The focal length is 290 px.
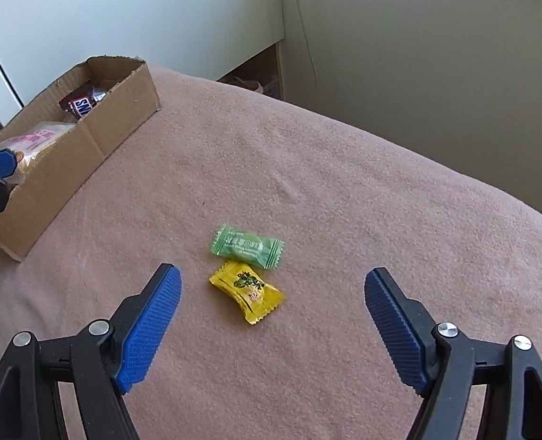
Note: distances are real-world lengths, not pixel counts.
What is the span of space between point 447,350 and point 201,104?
31.9cm

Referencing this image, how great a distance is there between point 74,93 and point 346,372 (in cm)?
33.8

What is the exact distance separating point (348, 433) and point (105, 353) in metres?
0.140

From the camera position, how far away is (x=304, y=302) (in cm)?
17.8

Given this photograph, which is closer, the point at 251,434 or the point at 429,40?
the point at 251,434

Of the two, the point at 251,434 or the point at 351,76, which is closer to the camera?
the point at 251,434

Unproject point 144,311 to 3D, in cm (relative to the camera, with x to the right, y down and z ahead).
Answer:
(-4.0, 3.0, 8.2)

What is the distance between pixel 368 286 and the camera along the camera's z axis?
10.9 cm

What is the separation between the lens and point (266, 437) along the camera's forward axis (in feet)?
0.436

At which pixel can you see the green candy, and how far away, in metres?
[246,246], 0.198 metres

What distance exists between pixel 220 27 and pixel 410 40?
39.3 centimetres

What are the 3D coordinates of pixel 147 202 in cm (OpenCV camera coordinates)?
(-10.7, -1.3, 23.5)

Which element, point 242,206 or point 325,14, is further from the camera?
point 325,14

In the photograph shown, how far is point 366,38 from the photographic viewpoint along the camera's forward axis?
1.690 feet

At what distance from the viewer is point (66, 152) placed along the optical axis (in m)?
0.220

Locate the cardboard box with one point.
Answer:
(89, 146)

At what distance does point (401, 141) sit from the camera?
658 mm

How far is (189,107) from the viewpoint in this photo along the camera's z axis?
306mm

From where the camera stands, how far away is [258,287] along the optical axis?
17.8 centimetres

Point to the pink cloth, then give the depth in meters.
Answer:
(363, 202), 0.212 meters
